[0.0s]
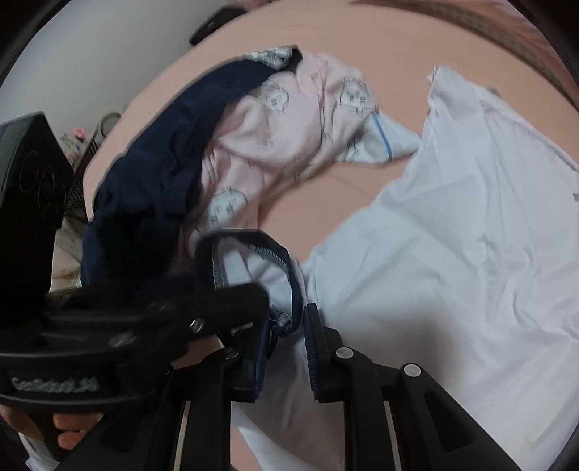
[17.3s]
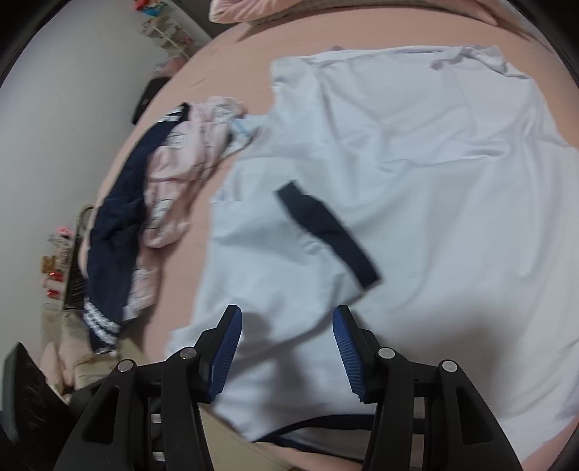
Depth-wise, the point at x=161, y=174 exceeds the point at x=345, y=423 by 126 millimetres.
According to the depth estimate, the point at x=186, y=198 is 248 millimetres from the camera.
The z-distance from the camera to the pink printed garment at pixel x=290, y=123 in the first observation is 171 millimetres.
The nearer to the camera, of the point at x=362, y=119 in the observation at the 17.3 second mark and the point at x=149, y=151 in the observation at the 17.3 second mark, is the point at x=362, y=119 in the observation at the 17.3 second mark.
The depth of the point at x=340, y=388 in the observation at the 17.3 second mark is 112 millimetres.
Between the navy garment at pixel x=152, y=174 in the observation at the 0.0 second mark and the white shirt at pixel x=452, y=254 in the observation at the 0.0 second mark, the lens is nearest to the white shirt.
